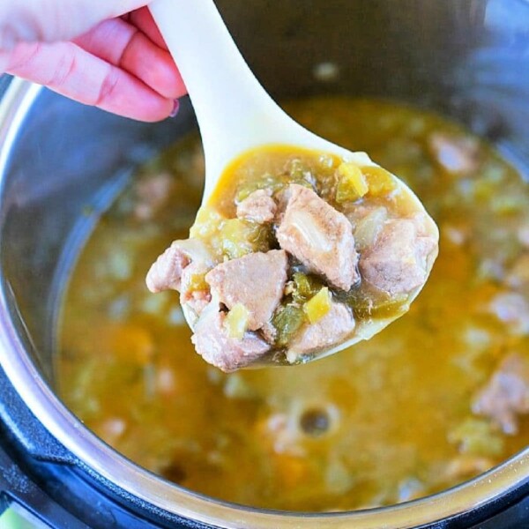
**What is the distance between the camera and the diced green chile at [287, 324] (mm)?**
304 mm

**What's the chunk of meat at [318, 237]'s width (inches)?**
0.7 in

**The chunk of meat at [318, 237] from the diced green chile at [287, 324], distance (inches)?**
1.0 in

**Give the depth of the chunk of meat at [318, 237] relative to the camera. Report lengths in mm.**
302 mm

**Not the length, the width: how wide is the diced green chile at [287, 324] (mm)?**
8 mm

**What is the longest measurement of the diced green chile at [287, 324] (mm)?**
12 mm

